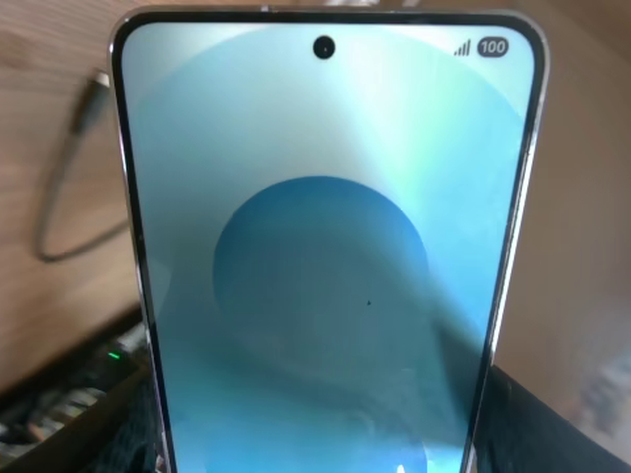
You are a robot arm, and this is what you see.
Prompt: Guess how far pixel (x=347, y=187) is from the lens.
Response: Approx. 3.0 inches.

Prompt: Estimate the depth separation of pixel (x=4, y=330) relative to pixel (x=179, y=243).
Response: Approx. 9.9 inches.

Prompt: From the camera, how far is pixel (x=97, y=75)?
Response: Approx. 9.2 inches.

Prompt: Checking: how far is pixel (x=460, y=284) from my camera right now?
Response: Approx. 3.3 inches.

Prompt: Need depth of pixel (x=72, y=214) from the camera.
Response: Approx. 12.0 inches.

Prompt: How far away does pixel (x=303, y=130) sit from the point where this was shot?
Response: Approx. 2.9 inches.

